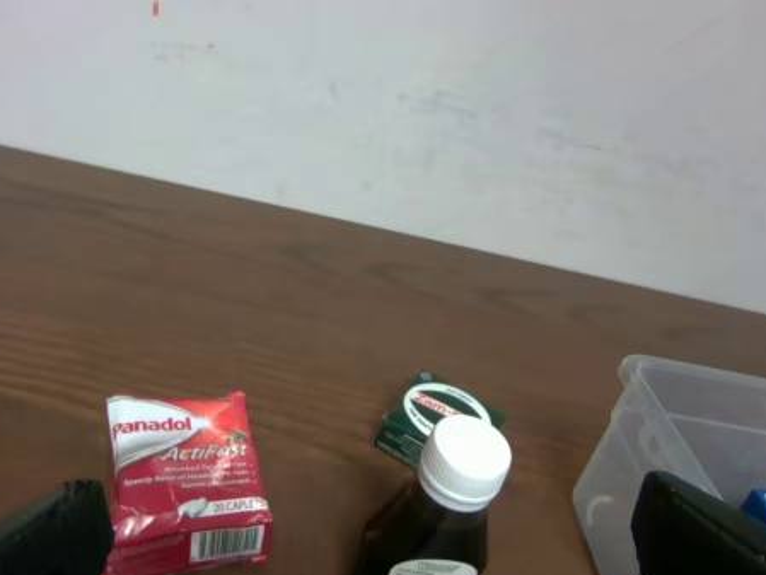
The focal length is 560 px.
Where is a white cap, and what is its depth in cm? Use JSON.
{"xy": [466, 449], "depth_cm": 19.5}
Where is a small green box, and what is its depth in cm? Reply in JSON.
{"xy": [432, 400], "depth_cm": 34.8}
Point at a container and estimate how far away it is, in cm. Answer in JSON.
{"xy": [739, 432], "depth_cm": 31.3}
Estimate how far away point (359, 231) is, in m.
0.60
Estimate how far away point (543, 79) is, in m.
0.53
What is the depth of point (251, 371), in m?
0.37
